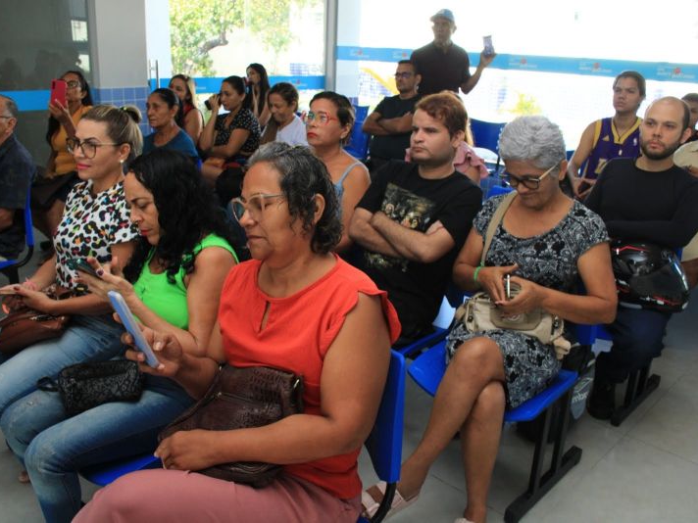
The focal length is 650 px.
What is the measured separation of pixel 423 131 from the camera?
2.57m

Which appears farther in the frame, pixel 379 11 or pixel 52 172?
pixel 379 11

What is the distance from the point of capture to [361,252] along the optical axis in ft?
9.35

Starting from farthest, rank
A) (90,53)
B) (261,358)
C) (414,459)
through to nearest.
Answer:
(90,53)
(414,459)
(261,358)

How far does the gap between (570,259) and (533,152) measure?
390mm

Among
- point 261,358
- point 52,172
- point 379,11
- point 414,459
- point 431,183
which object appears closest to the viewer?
point 261,358

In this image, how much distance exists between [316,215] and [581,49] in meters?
6.00

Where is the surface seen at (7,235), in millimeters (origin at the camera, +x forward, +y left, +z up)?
(3409, 1807, 137)

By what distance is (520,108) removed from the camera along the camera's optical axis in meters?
7.32

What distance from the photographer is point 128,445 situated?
71.8 inches

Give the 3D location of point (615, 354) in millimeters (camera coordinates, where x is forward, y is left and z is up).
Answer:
(2860, -1164, -405)

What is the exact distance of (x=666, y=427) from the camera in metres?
2.97

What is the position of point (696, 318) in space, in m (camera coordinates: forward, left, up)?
(4.23, -2.24, -0.37)

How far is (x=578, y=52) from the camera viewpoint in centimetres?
673

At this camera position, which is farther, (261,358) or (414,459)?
(414,459)

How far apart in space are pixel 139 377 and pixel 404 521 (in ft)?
3.50

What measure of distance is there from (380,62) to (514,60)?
2417 millimetres

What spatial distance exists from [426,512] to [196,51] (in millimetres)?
7199

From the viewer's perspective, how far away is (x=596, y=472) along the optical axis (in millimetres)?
2603

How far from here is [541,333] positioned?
226 cm

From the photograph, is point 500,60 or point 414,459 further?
point 500,60

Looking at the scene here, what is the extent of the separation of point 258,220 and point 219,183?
334 centimetres

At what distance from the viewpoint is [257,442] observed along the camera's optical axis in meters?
1.43
